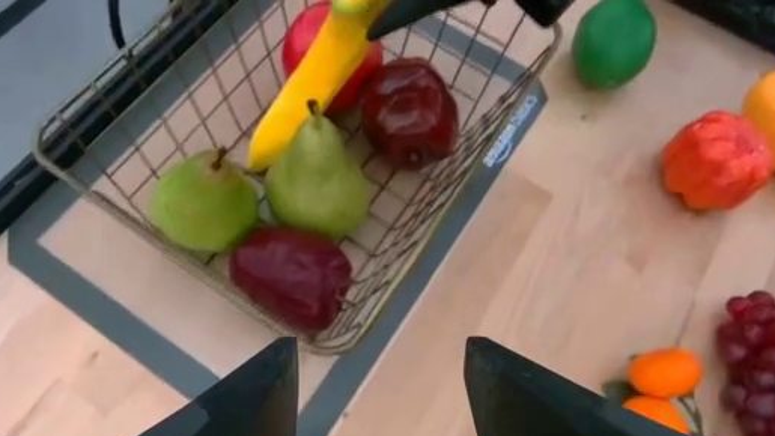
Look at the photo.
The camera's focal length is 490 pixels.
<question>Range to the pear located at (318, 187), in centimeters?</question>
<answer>About 33.9 cm</answer>
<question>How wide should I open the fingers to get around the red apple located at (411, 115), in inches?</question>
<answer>About 2.7 in</answer>
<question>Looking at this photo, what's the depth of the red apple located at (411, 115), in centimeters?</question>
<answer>About 35.4 cm</answer>
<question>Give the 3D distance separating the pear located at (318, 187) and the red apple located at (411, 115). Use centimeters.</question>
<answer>About 8.8 cm</answer>
